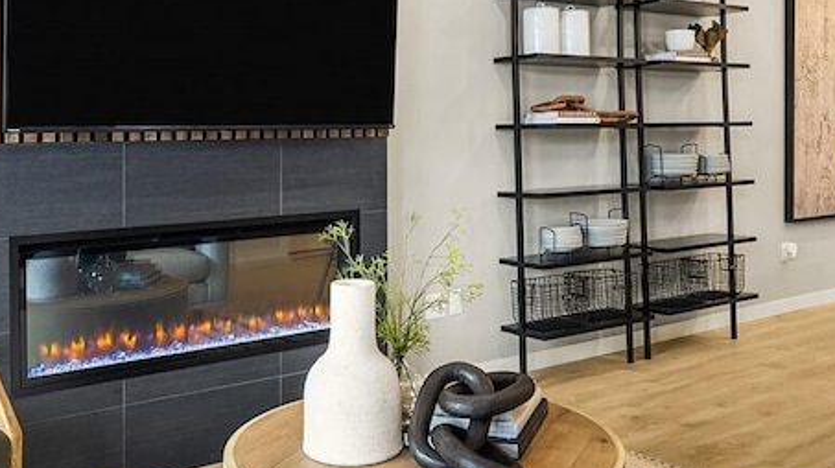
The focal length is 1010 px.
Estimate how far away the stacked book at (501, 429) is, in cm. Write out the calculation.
Edge pixels: (432, 430), (546, 408)
True size ≈ 26.0 cm
Size in the image = √((546 - 432)² + (430 - 408)²) = 116 px
Distance from the camera = focal length × true size / size in the image = 1010 × 26.0 / 116 = 226.4 cm
